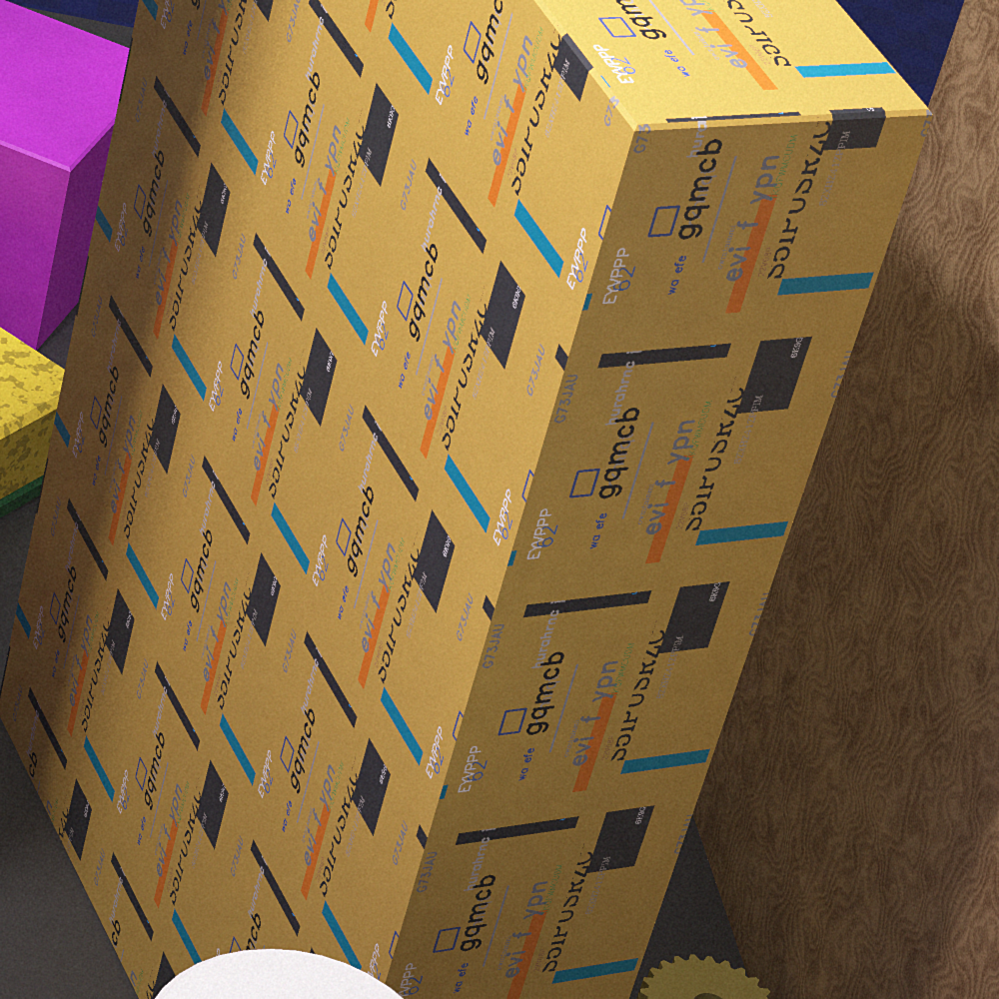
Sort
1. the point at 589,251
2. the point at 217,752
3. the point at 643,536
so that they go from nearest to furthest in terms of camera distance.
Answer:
1. the point at 589,251
2. the point at 643,536
3. the point at 217,752

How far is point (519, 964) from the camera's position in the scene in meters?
0.807

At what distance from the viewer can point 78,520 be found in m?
0.918

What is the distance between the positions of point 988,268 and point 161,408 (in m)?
0.180

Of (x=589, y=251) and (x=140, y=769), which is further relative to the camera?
(x=140, y=769)

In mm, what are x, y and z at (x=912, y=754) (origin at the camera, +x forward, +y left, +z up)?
(876, -90, -56)

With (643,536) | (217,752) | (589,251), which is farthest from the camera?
(217,752)

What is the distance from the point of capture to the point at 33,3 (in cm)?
247.8

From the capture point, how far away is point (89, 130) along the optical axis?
1.078 metres

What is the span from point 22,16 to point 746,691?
0.981 feet

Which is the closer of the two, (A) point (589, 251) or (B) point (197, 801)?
(A) point (589, 251)

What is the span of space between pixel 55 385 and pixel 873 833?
26.3 cm

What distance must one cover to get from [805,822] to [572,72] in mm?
291

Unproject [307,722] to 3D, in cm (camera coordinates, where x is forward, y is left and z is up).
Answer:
(81.5, 3.9, -4.5)

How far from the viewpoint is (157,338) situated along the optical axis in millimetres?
867

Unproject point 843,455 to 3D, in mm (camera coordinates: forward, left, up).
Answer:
(924, -79, 10)

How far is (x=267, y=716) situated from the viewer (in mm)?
832

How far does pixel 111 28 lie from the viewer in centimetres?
124.0

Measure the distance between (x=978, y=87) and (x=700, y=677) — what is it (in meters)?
0.164

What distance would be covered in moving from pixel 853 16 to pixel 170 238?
1893 mm

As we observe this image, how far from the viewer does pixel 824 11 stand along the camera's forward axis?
2.364ft

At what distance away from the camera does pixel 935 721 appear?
2.839ft
